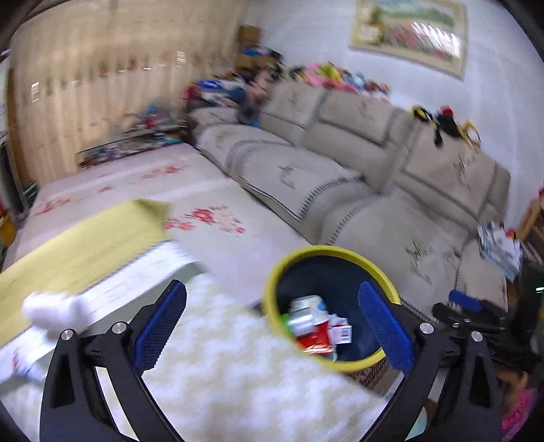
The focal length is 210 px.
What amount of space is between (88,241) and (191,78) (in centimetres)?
266.6

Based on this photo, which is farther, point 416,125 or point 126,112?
point 126,112

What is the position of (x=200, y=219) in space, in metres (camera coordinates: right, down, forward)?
(-0.398, -0.011, 1.150)

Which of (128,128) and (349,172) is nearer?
(349,172)

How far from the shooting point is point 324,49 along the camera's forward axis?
150.0 centimetres

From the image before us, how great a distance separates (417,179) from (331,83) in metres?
1.078

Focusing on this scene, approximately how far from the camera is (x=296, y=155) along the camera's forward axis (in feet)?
4.380

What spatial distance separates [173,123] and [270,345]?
2560 mm

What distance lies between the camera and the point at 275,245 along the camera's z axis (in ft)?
3.470

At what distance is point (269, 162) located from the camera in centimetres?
122.8

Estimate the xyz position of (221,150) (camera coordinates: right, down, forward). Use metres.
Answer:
(-0.385, -0.535, 1.537)

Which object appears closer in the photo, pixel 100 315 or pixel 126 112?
pixel 100 315

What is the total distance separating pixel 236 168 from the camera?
1.419 metres

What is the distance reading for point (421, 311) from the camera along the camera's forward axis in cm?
61.1

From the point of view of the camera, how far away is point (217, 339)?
0.615 feet

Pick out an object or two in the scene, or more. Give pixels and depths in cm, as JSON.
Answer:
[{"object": "white packet", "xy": [342, 333], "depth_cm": 37.5}, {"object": "yellow-rimmed bin", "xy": [272, 277], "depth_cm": 31.3}]

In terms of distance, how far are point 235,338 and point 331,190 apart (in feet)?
3.067

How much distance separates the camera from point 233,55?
6.971 ft
